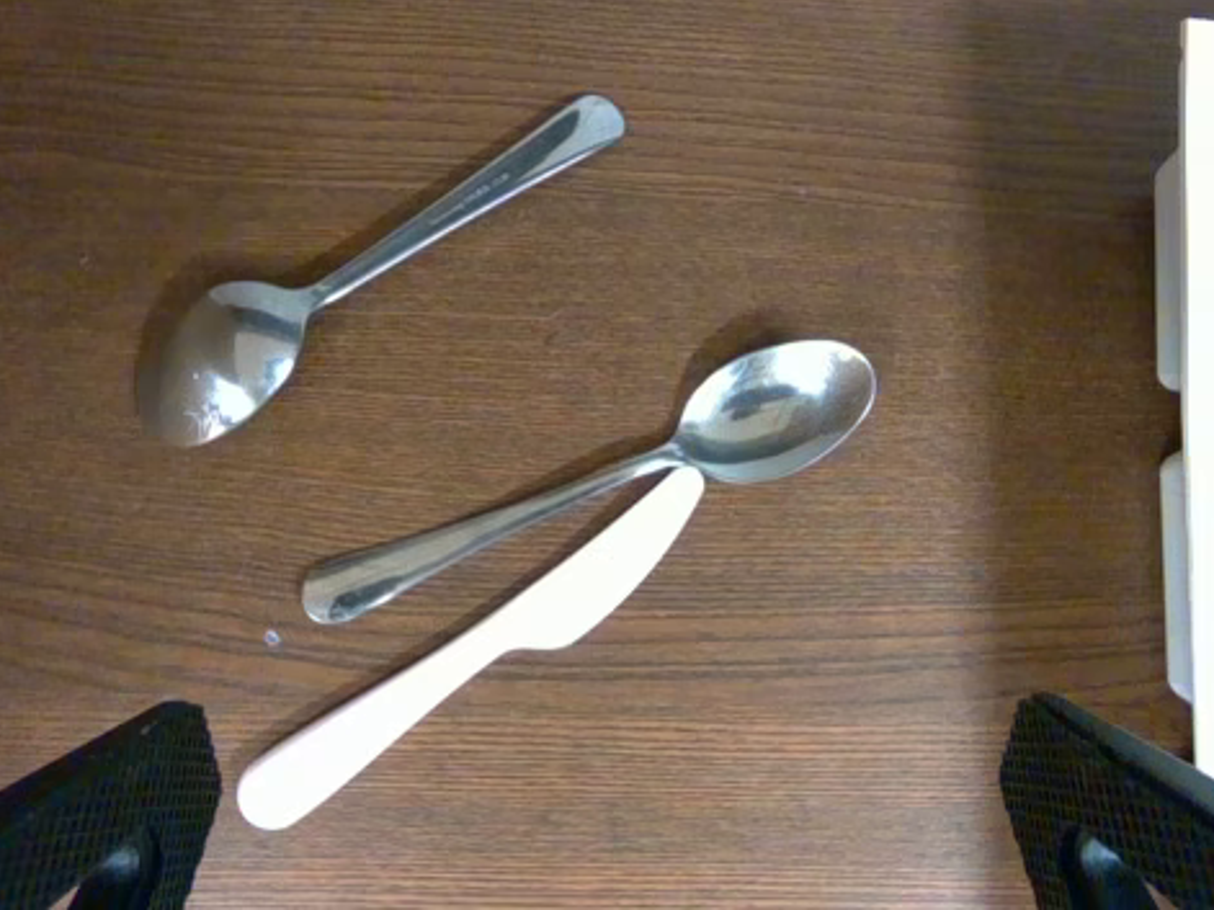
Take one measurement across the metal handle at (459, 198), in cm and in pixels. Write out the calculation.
Actual span ≈ 10.5 cm
Edge pixels: (349, 261), (616, 109)
Apparent span = √((616 - 349)² + (261 - 109)²) = 307 px
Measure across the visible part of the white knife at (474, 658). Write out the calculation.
Actual span ≈ 16.8 cm
Edge pixels: (246, 816), (692, 509)
Apparent span = √((692 - 246)² + (816 - 509)²) = 541 px
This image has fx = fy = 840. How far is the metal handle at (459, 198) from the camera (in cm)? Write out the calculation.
Distance from the camera = focal length · actual span / apparent span = 840 · 10.5 / 307 = 28.7 cm
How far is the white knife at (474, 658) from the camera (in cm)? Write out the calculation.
Distance from the camera = focal length · actual span / apparent span = 840 · 16.8 / 541 = 26.1 cm
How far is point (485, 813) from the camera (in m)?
0.26
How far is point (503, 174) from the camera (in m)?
0.28
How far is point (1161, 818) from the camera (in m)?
0.07
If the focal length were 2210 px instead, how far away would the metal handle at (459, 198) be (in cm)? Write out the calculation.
Distance from the camera = focal length · actual span / apparent span = 2210 · 10.5 / 307 = 75.6 cm
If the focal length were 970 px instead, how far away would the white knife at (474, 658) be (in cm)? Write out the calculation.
Distance from the camera = focal length · actual span / apparent span = 970 · 16.8 / 541 = 30.1 cm
